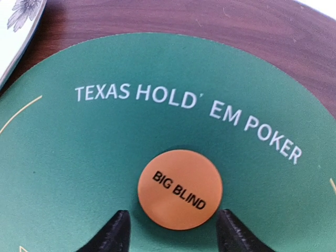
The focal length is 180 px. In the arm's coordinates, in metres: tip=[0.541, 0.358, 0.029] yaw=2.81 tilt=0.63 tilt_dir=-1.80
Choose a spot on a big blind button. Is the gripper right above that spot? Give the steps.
Big blind button: at (180, 189)
Spot straight below the gripper: (174, 218)
Gap right in the picture ≈ 0.004 m
Gap up in the picture ≈ 0.018 m
Picture right, in the arm's axes = (cos(yaw), sin(yaw)) = (cos(2.81), sin(2.81)) = (-0.946, 0.326)
Picture up, in the arm's axes = (-sin(yaw), cos(yaw)) = (-0.326, -0.946)
Move = gap right × picture right + gap up × picture up = 0.004 × (-0.946, 0.326) + 0.018 × (-0.326, -0.946) = (-0.010, -0.016) m
New position = tip + move = (0.541, 0.358) + (-0.010, -0.016) = (0.531, 0.342) m
Length of the move = √((-0.010)² + (-0.016)²) = 0.019 m
Lined up (within 0.02 m)? 0.019 < 0.02, so yes
